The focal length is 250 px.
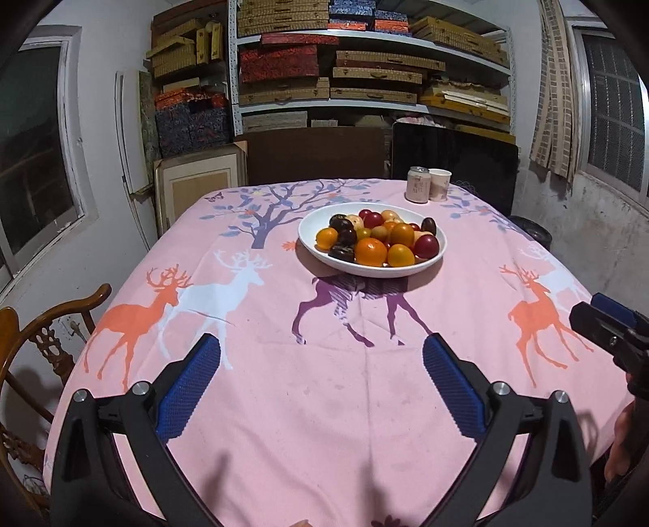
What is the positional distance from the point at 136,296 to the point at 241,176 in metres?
1.194

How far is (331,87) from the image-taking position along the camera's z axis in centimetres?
117.2

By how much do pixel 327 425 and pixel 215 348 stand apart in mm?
139

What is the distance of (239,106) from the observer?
1.207 metres

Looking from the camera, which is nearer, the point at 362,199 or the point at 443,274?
the point at 443,274

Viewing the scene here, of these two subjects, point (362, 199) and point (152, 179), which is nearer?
point (362, 199)

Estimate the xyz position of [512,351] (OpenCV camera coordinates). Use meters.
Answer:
(0.231, 0.101, 0.222)

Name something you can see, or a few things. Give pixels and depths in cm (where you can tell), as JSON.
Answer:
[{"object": "worktop", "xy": [324, 405], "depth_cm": 20.3}, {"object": "white oval plate", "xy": [308, 239]}, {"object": "fruits", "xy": [375, 242], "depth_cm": 34.8}]

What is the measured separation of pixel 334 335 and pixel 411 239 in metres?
0.185

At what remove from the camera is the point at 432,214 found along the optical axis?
0.560 meters

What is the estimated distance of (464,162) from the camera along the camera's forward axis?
1.294 metres

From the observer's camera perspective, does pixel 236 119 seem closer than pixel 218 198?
No

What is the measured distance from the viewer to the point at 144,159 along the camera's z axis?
4.005ft

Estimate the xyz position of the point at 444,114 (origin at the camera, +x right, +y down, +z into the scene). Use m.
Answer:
(0.789, -0.975, 1.230)

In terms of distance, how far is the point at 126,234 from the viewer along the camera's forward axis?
45.35 inches

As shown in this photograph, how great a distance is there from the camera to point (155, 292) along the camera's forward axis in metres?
0.321

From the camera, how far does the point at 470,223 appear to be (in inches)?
20.02

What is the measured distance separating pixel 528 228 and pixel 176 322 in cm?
178.5
